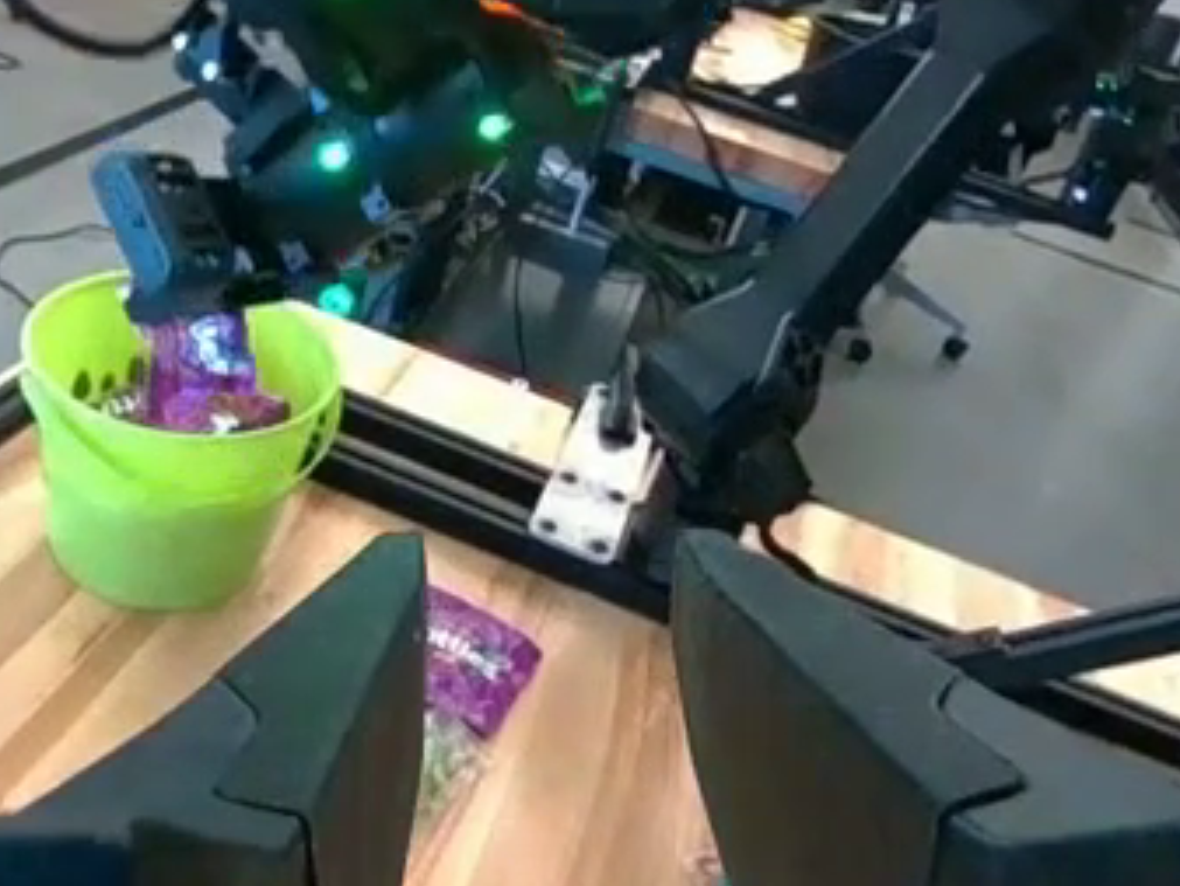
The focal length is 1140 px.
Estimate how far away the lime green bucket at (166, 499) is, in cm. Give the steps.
Physical size ≈ 12.8 cm
Edge pixels: (40, 441), (330, 441)
Size in the image = 330 - 40 = 290 px
Depth = focal length * physical size / size in the image = 1140 * 12.8 / 290 = 50.3 cm
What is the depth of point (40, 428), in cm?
49.9
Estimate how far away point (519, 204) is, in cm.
272.3
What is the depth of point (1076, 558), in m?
2.589
